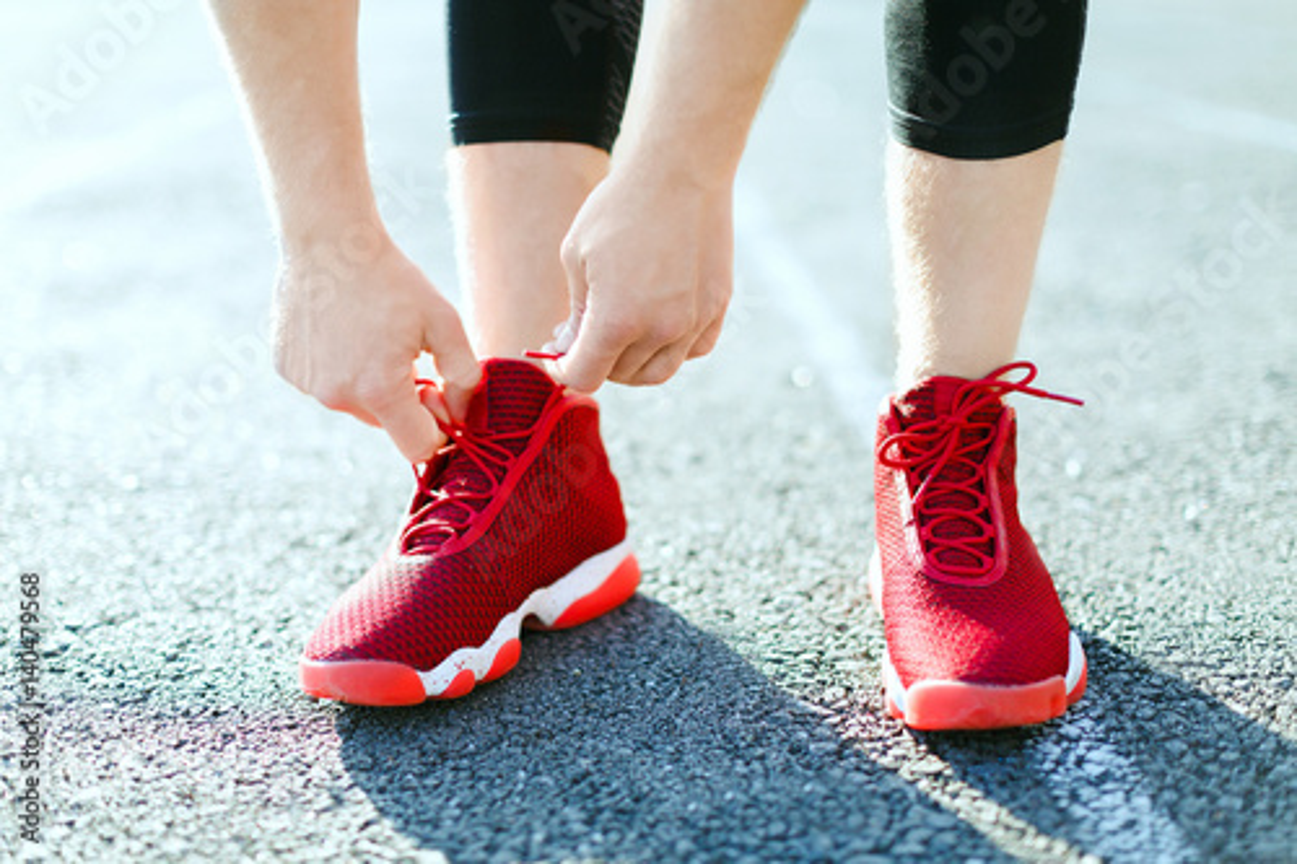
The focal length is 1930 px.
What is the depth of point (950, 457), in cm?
107.7
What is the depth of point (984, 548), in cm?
106.6
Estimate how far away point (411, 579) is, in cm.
106.8
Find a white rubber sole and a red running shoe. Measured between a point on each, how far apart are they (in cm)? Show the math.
White rubber sole: pixel (494, 649), depth ≈ 108.6 cm
Red running shoe: pixel (963, 566), depth ≈ 105.6 cm
Difference across the image ≈ 26.4 cm
Depth difference = 108.6 - 105.6 = 3.0 cm
Total distance = √(difference across the image² + depth difference²) = √(26.4² + 3.0²) = 26.6 cm
